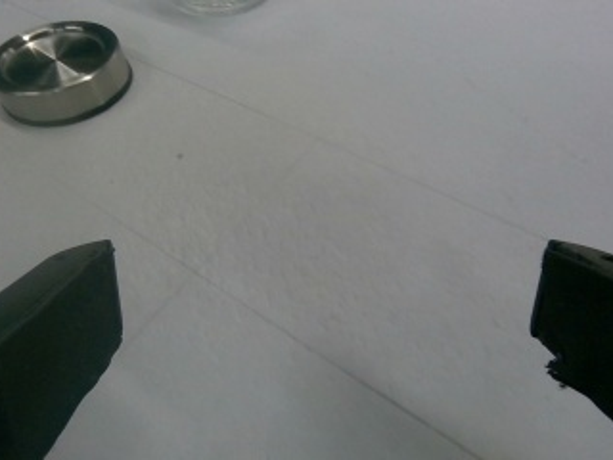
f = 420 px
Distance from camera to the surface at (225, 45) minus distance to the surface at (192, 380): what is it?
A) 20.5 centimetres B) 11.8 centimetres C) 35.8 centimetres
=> B) 11.8 centimetres
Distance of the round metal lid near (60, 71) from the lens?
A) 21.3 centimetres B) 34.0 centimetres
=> A) 21.3 centimetres
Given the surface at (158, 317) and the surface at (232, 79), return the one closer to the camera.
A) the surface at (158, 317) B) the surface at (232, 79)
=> A) the surface at (158, 317)
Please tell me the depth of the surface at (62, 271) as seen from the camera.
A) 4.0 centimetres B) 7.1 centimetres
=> B) 7.1 centimetres
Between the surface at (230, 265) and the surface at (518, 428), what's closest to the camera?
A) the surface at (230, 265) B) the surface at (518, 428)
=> B) the surface at (518, 428)
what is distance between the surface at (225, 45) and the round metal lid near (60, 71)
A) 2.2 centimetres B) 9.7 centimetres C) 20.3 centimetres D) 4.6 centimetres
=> B) 9.7 centimetres
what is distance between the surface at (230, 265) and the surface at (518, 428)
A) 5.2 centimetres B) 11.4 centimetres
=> B) 11.4 centimetres
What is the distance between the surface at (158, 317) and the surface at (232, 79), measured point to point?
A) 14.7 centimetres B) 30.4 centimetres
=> A) 14.7 centimetres
